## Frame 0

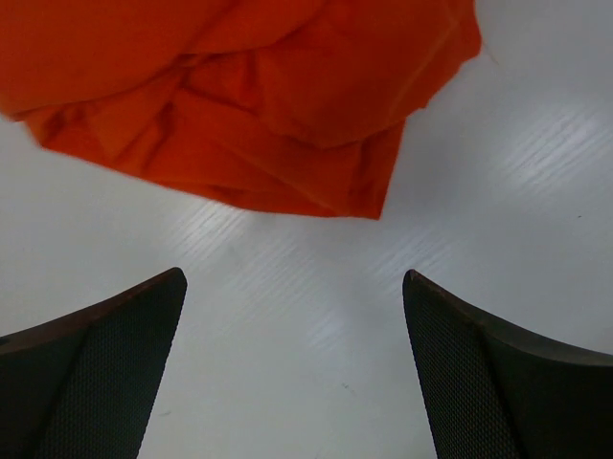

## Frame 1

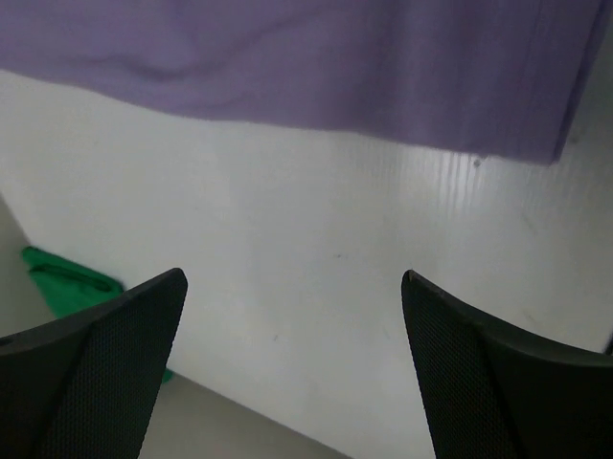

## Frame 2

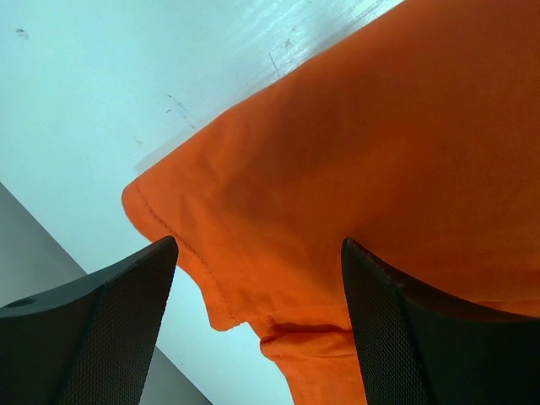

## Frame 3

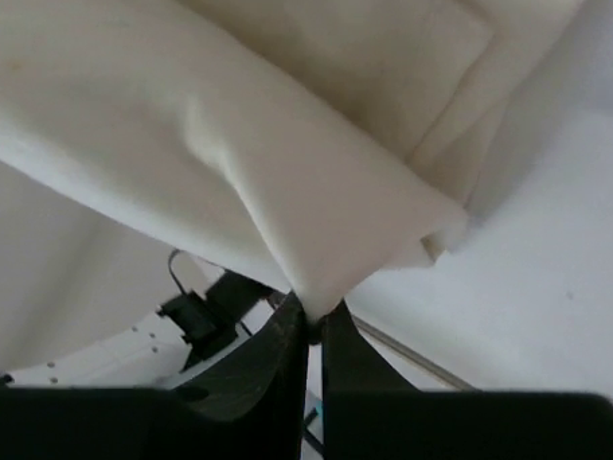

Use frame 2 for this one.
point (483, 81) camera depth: 0.102 meters
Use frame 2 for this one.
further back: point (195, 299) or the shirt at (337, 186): Point (195, 299)
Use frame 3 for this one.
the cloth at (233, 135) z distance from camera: 0.160 meters
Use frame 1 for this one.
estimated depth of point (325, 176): 0.245 meters
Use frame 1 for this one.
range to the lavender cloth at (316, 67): 0.208 meters
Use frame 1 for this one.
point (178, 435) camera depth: 0.544 meters
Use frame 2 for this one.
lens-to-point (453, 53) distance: 0.101 meters
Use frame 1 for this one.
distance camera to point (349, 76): 0.202 meters
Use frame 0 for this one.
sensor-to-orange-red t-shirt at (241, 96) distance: 0.230 meters
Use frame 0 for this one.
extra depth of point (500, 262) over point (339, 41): 0.062 meters
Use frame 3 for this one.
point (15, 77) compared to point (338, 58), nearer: Point (15, 77)
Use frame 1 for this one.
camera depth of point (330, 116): 0.220 meters
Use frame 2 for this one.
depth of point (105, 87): 0.168 meters
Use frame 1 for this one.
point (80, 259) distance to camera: 0.508 meters
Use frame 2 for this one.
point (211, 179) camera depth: 0.158 meters
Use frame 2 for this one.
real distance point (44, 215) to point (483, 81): 0.311 meters
